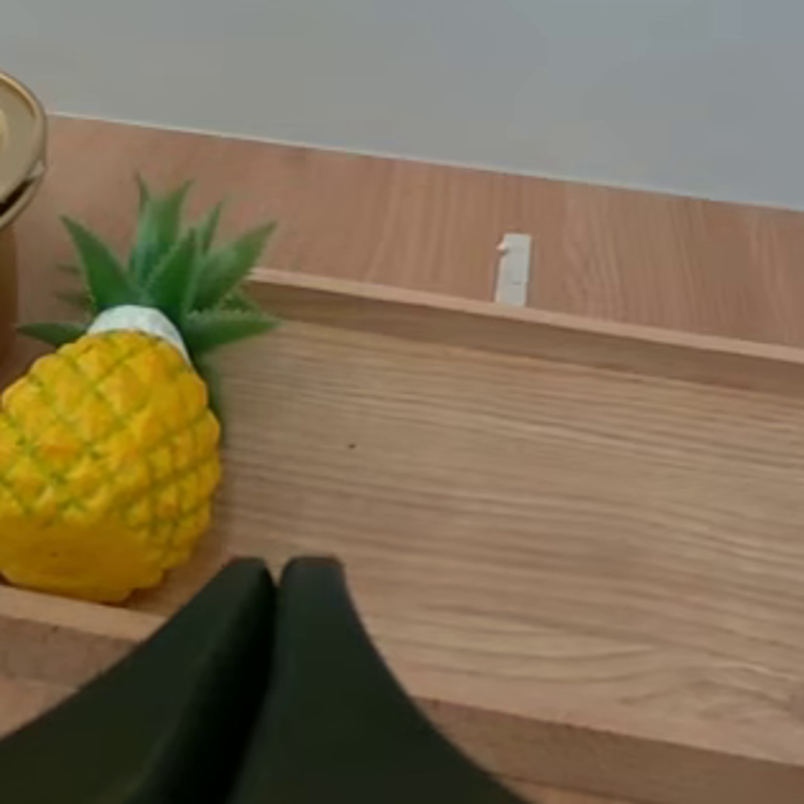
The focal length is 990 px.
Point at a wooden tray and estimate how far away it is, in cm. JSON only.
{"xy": [660, 566], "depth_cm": 27.4}
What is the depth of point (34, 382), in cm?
23.9
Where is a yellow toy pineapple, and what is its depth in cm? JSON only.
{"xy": [95, 469], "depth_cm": 21.8}
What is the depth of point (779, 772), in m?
0.21
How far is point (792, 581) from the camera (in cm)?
27.2
